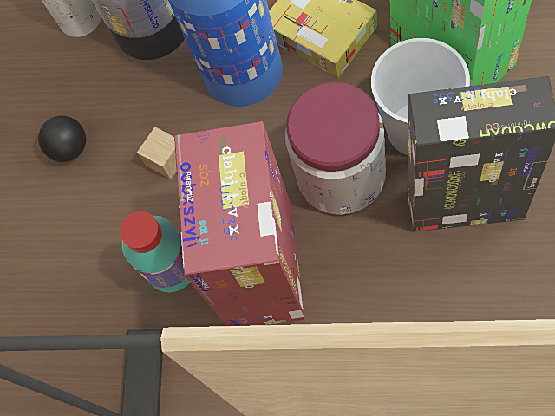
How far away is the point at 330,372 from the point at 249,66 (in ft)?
1.270

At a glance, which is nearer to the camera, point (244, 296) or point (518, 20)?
point (244, 296)

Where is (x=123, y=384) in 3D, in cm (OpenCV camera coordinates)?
(-12.7, 14.6, 69.9)

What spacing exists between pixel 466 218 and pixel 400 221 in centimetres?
5.8

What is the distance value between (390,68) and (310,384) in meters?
0.353

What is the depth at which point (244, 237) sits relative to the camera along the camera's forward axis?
0.565 meters

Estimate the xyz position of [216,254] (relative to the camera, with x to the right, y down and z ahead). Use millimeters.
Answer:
(-41, 31, 563)

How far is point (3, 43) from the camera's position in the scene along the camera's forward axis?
0.852 metres

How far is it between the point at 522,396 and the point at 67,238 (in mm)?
456

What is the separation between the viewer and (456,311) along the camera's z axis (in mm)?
694

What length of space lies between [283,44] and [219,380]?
1.444ft

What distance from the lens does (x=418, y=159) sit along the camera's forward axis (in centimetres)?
58.3

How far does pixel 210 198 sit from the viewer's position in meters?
0.578

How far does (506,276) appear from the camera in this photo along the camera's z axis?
0.699 metres

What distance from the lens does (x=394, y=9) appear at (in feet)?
2.385

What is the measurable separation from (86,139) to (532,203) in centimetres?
41.0

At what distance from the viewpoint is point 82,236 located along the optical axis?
30.08 inches

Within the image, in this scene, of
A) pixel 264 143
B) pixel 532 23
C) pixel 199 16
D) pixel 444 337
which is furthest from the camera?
pixel 532 23

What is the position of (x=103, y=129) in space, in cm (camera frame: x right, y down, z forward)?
(-16.4, -7.4, 80.1)

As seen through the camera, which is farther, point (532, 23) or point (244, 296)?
point (532, 23)

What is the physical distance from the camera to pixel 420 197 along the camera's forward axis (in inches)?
25.53

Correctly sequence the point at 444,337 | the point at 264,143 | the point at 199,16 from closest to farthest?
the point at 444,337
the point at 264,143
the point at 199,16
